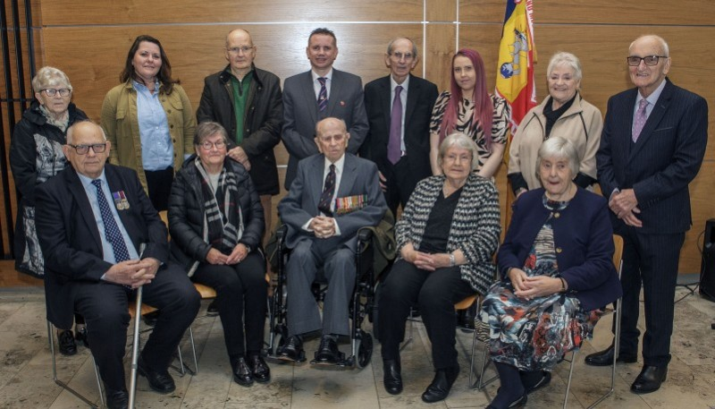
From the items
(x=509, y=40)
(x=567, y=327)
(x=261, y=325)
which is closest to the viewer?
(x=567, y=327)

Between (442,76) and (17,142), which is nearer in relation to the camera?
(17,142)

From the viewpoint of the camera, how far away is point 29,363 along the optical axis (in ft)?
12.0

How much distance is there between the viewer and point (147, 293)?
10.5ft

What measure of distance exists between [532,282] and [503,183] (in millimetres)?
2239

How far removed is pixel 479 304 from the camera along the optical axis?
11.3ft

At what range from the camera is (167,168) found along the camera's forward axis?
403 cm

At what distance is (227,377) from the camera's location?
3.47 metres

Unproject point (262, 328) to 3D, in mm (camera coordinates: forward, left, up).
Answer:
(3434, 491, -641)

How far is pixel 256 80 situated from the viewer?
418 cm

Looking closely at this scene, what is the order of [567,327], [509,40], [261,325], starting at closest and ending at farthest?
1. [567,327]
2. [261,325]
3. [509,40]

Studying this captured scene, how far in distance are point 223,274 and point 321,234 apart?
1.76ft

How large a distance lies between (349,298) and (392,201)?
3.30 feet

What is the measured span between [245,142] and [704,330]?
3.05 meters

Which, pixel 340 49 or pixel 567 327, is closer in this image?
pixel 567 327

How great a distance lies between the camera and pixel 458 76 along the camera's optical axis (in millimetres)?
3889

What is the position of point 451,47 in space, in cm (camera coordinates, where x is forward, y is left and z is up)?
(483, -68, 114)

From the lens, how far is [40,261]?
3.62 m

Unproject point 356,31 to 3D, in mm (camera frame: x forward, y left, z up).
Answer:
(4836, 10, 1254)

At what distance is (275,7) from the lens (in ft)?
15.7

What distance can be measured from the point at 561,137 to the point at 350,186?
43.9 inches

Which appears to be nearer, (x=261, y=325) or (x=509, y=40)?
(x=261, y=325)

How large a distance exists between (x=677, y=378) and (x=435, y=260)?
1424 mm
